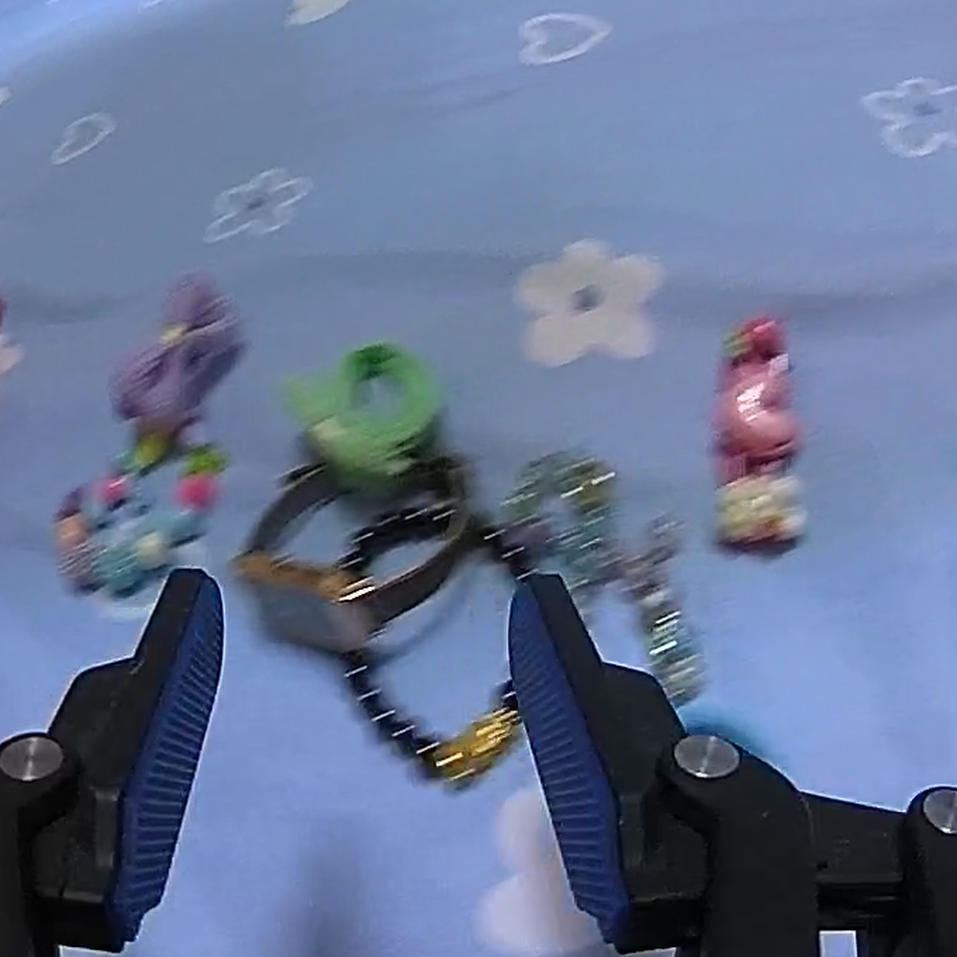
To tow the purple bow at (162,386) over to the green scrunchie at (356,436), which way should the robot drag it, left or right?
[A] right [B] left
[A] right
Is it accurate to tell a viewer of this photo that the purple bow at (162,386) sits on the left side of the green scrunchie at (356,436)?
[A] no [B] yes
[B] yes
